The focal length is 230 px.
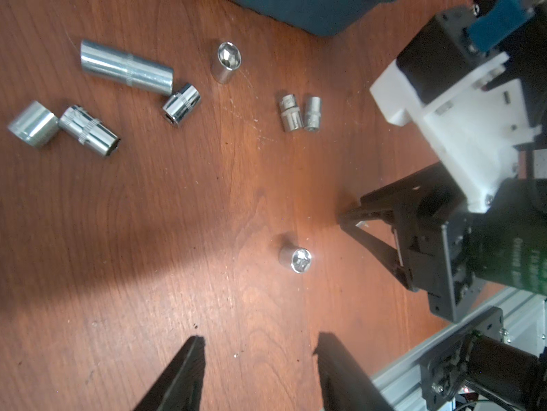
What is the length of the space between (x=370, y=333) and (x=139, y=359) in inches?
8.85

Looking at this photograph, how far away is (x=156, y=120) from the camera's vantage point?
0.155 metres

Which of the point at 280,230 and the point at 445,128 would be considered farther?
the point at 280,230

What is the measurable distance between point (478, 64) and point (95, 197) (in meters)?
0.214

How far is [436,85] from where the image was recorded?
4.71 inches

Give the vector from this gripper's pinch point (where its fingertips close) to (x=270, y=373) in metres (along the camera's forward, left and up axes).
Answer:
(0.105, -0.001, -0.086)

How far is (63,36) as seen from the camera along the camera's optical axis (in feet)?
0.434

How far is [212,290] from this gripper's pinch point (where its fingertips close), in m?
0.092

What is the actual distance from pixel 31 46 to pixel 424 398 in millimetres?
496

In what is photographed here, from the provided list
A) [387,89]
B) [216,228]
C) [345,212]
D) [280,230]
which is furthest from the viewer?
[345,212]

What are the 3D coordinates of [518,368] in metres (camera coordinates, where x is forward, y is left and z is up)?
(0.284, -0.294, -0.182)

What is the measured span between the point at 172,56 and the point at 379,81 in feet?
0.457

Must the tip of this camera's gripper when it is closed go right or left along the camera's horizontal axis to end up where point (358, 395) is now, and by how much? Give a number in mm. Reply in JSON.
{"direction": "right", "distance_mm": 27}

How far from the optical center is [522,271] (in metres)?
0.119

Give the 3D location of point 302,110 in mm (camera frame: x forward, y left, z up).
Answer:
(209, -25, 80)

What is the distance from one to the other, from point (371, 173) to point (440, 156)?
12.2 centimetres

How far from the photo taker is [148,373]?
156 millimetres

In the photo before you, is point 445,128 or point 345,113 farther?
point 345,113

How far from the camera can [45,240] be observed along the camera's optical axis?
5.12 inches

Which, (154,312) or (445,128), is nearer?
(445,128)

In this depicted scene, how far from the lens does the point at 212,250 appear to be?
0.175 metres

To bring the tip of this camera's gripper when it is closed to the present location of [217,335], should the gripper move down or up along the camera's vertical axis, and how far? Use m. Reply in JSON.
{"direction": "down", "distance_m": 0.044}

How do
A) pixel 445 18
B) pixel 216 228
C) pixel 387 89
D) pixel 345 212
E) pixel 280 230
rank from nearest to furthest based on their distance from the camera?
pixel 445 18
pixel 387 89
pixel 216 228
pixel 280 230
pixel 345 212

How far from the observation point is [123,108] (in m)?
0.147

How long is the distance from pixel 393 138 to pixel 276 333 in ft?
0.744

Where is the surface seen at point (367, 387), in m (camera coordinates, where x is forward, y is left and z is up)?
(0.065, -0.026, -0.048)

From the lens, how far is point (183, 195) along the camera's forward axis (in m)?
0.165
